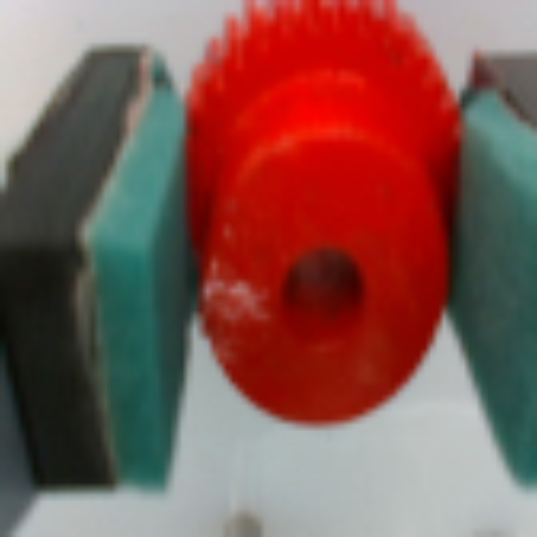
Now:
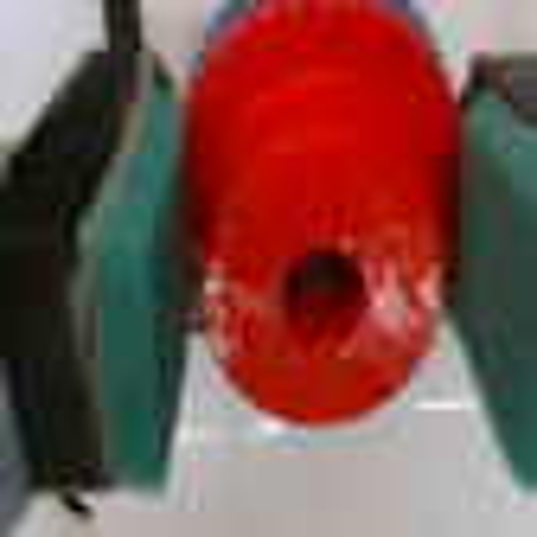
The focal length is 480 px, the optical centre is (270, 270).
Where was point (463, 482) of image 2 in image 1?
out of view
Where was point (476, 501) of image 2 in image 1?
out of view
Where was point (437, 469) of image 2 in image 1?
out of view
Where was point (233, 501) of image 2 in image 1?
out of view
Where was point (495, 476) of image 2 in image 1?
out of view
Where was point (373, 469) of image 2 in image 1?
out of view
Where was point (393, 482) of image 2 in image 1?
out of view
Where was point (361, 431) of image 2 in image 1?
out of view
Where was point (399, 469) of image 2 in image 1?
out of view
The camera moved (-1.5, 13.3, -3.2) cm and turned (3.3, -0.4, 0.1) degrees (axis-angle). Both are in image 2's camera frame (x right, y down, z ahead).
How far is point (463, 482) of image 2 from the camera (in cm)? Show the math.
Match in image 1: out of view, so can't triangulate
Depth by eye ≈ 40.6 cm
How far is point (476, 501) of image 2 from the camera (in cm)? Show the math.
Match in image 1: out of view, so can't triangulate
Depth by eye ≈ 41.1 cm
